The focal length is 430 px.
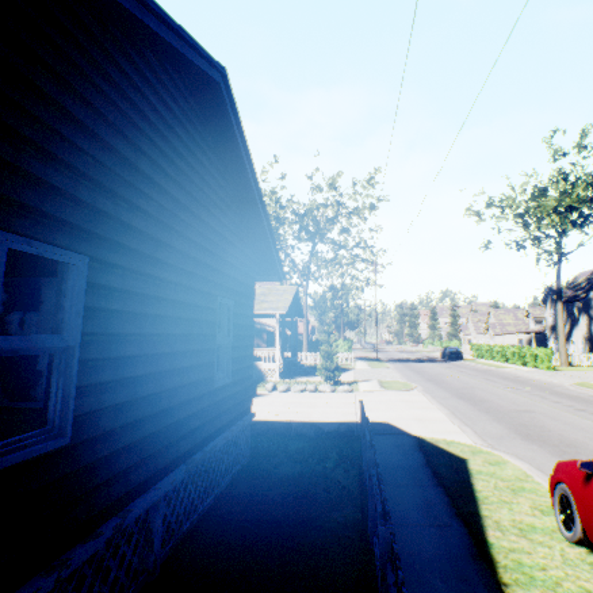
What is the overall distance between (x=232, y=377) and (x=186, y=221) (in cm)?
378

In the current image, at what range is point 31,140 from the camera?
3.25m

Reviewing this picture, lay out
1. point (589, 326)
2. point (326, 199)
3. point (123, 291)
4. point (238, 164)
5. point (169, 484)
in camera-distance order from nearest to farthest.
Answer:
1. point (123, 291)
2. point (169, 484)
3. point (238, 164)
4. point (326, 199)
5. point (589, 326)

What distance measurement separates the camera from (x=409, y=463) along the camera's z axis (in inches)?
390

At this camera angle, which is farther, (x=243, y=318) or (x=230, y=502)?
(x=243, y=318)

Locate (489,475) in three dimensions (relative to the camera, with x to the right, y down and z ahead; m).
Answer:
(3.88, 3.55, 9.00)

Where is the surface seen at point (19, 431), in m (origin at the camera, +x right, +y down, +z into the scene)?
(-5.47, 2.60, 9.10)

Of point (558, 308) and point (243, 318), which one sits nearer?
point (243, 318)

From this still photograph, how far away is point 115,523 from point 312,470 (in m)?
5.87

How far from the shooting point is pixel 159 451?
566 centimetres

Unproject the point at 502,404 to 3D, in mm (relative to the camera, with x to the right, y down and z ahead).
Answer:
(8789, 4482, 18717)

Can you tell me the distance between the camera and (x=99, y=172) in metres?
4.14

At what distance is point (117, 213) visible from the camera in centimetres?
448

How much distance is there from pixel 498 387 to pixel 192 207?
23.1m

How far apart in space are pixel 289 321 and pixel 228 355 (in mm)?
58655

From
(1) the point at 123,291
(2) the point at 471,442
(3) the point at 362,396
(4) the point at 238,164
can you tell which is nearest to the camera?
(1) the point at 123,291

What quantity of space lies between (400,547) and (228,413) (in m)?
3.91

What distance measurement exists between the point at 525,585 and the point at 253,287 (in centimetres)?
762

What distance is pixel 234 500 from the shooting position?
814 centimetres

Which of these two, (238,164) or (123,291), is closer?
(123,291)

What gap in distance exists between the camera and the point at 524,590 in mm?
5058

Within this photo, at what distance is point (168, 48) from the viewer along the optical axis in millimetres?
4561

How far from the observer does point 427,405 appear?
59.9 ft
